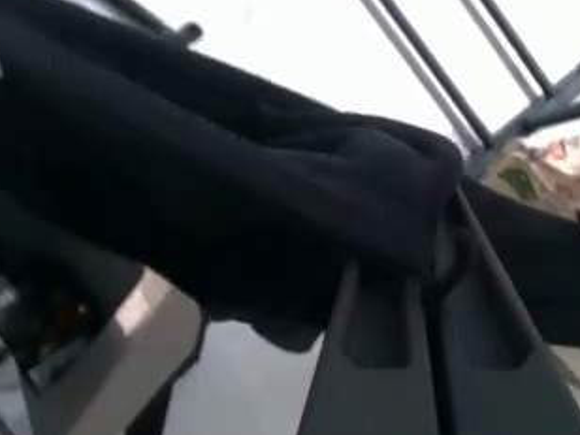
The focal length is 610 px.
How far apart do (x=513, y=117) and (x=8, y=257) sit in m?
0.73

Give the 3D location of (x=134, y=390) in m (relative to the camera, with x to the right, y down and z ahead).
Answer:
(-0.151, 0.171, 0.627)

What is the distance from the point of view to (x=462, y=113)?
3.026ft

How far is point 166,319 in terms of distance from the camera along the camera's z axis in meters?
0.63

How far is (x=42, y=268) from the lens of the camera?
0.61 m

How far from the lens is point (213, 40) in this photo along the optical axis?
869 mm

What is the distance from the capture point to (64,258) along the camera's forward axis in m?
0.60

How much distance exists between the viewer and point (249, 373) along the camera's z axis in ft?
2.91

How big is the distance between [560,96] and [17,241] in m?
0.78

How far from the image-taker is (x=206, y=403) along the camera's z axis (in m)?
0.88

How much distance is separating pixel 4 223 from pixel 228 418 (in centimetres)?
43.6

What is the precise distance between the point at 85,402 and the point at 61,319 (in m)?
0.09

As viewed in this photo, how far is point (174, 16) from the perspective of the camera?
0.86m

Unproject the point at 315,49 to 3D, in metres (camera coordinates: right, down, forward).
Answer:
(0.039, -0.245, 0.892)

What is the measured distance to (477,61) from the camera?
0.94m

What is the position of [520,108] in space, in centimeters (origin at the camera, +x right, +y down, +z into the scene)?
(37.3, -17.6, 95.0)

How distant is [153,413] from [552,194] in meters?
0.44
